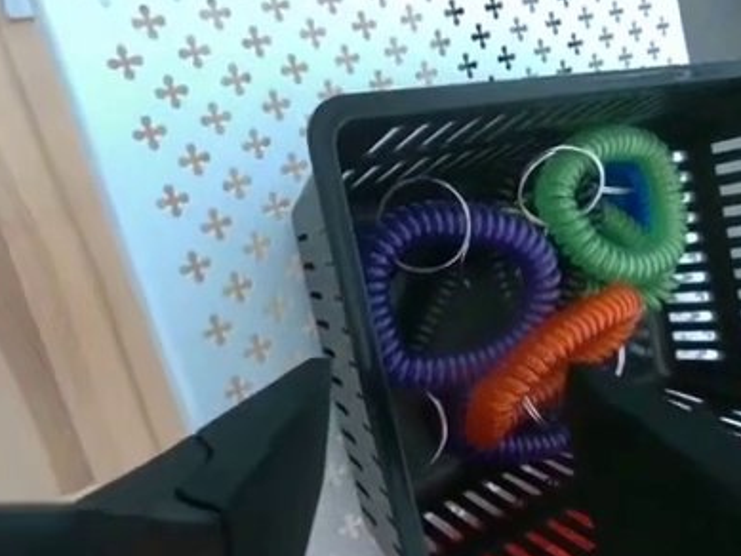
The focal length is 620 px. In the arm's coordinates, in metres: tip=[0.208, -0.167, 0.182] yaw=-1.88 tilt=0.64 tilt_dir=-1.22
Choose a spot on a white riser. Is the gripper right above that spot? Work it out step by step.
White riser: at (366, 27)
Spot straight below the gripper: (206, 325)
Error right in the picture ≈ 0.010 m
Error up in the picture ≈ 0.087 m
Picture right, in the arm's axes = (cos(yaw), sin(yaw)) = (cos(-1.88), sin(-1.88)) = (-0.304, -0.953)
Picture up, in the arm's axes = (-sin(yaw), cos(yaw)) = (0.953, -0.304)
Move = error right × picture right + error up × picture up = 0.010 × (-0.304, -0.953) + 0.087 × (0.953, -0.304) = (0.080, -0.036) m
New position = tip + move = (0.208, -0.167) + (0.080, -0.036) = (0.288, -0.203) m
Distance to move = √(0.080² + (-0.036)²) = 0.088 m
Lined up (within 0.02 m)? 0.088 ≥ 0.02, so no
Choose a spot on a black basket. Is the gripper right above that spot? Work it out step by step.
Black basket: at (336, 231)
Spot straight below the gripper: (206, 325)
Error right in the picture ≈ -0.018 m (measured in the arm's xy plane; from this camera angle, the point appears right of the landing spot)
Error up in the picture ≈ 0.027 m
Picture right, in the arm's axes = (cos(yaw), sin(yaw)) = (cos(-1.88), sin(-1.88)) = (-0.304, -0.953)
Picture up, in the arm's axes = (-sin(yaw), cos(yaw)) = (0.953, -0.304)
Move = error right × picture right + error up × picture up = -0.018 × (-0.304, -0.953) + 0.027 × (0.953, -0.304) = (0.031, 0.009) m
New position = tip + move = (0.208, -0.167) + (0.031, 0.009) = (0.239, -0.158) m
Distance to move = √(0.031² + 0.009²) = 0.032 m
Lined up (within 0.02 m)? 0.032 ≥ 0.02, so no
